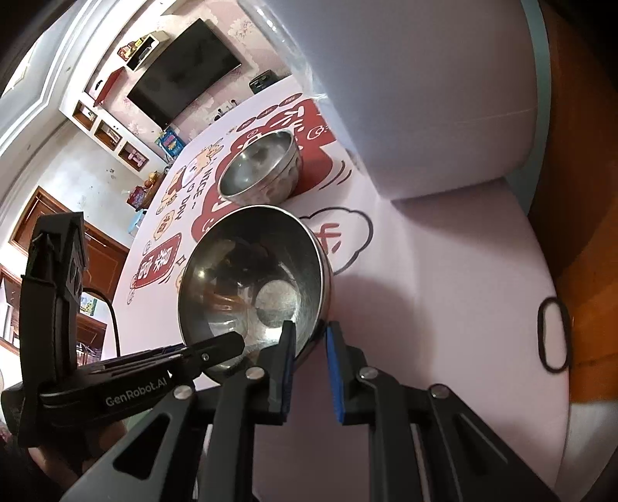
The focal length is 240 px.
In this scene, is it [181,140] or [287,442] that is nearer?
[287,442]

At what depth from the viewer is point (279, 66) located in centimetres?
139.0

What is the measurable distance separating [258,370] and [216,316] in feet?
0.41

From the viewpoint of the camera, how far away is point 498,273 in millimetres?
126

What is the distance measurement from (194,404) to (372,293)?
139mm

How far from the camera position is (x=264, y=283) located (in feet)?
0.65

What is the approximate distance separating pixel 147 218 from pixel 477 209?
815 mm

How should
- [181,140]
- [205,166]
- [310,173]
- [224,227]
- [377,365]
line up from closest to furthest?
[377,365]
[224,227]
[310,173]
[205,166]
[181,140]

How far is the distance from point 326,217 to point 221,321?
137 millimetres

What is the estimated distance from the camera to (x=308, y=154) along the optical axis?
0.29 metres

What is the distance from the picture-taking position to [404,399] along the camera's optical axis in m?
0.06

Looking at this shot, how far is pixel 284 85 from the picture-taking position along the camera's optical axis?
566mm

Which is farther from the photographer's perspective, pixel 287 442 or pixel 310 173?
pixel 310 173

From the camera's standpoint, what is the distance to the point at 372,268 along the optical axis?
0.18 m

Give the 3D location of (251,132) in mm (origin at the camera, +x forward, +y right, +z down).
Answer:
(459, -132, -299)

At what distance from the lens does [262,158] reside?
0.27 m

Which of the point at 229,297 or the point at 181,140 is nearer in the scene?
the point at 229,297

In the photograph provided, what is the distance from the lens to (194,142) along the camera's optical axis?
767 millimetres

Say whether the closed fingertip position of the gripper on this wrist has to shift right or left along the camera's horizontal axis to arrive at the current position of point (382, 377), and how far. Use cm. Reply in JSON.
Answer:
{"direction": "right", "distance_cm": 2.5}

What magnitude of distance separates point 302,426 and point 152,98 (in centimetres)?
259.5

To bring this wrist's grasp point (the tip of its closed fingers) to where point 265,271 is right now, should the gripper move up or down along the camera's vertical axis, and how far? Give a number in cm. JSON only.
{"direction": "up", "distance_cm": 3.1}

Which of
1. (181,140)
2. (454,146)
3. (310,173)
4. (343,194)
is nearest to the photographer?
(454,146)

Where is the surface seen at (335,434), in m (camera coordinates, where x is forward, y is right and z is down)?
(0.133, 0.018, 0.117)

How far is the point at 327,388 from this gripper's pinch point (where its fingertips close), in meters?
0.06

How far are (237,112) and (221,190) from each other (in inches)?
23.32

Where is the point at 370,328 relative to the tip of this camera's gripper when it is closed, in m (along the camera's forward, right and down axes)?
(0.030, 0.042, 0.008)

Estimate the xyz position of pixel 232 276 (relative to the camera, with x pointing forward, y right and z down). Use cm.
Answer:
(19.6, -6.7, 0.9)
